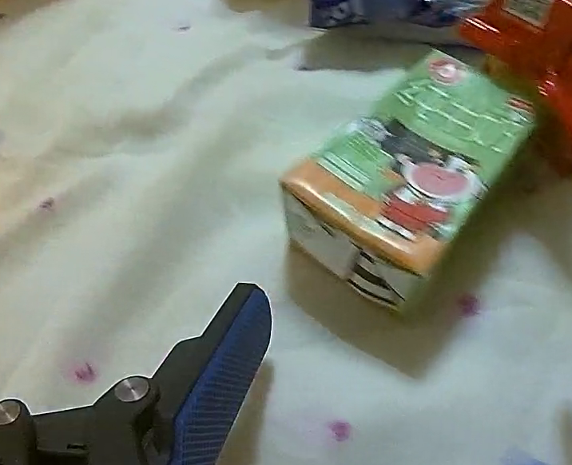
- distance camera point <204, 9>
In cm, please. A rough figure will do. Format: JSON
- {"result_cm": 26}
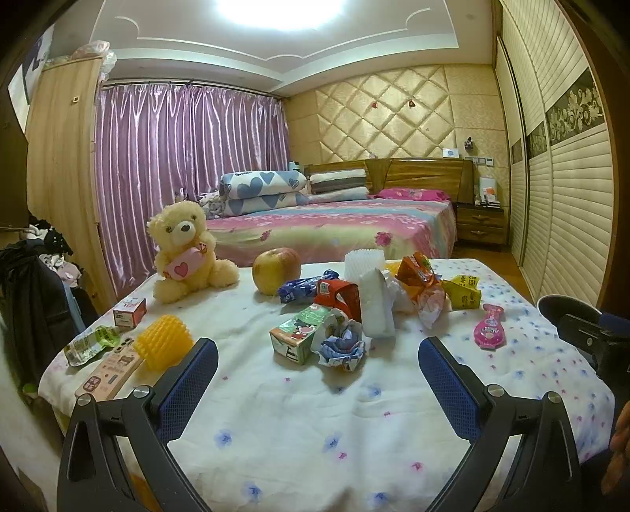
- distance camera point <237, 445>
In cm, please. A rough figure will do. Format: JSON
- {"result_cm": 17}
